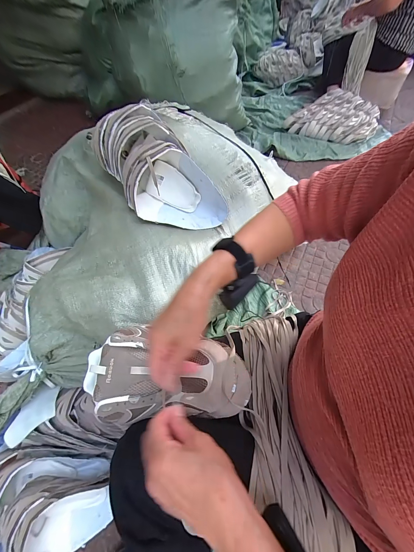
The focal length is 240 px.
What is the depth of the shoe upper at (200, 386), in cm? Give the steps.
Edges: (83, 384), (248, 373)
Actual size ≈ 25.6 cm
Size in pixels = √((248 − 83)² + (384 − 373)²) = 165 px
Distance = focal length × actual size ÷ size in pixels = 240 × 25.6 ÷ 165 = 37.2 cm
